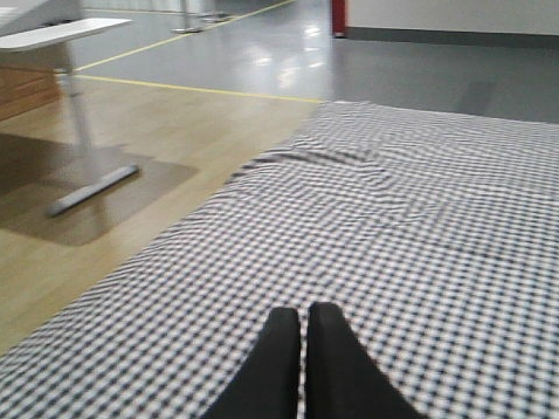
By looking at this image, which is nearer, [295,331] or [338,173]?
[295,331]

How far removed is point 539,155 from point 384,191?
409 mm

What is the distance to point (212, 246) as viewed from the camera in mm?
1022

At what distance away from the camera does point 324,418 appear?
0.091 metres

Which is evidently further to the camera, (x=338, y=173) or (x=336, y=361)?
(x=338, y=173)

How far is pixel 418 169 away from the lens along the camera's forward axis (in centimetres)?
123.6

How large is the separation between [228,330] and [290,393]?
0.743m

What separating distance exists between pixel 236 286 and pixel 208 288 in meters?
0.045

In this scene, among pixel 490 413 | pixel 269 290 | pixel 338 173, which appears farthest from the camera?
pixel 338 173

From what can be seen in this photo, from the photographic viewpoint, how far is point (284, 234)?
1036 mm

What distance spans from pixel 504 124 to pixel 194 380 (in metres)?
1.064

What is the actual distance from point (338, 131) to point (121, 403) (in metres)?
0.903

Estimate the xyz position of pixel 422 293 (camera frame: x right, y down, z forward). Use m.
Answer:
(0.216, 0.127, 0.870)

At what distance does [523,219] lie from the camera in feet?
3.387

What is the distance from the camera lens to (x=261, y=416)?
0.289ft

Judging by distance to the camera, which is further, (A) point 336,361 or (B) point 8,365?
(B) point 8,365

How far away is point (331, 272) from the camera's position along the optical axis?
0.929 m

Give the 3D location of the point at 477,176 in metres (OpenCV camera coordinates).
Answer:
(0.409, -0.069, 1.181)

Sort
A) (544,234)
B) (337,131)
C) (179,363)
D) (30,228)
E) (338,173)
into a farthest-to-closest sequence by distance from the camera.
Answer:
(30,228)
(337,131)
(338,173)
(544,234)
(179,363)

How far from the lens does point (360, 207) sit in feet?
3.613

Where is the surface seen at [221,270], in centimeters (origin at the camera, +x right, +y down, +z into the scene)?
(-9.5, 10.1, 95.8)

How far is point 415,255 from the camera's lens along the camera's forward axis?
37.55 inches

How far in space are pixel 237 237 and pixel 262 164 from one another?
32.5cm
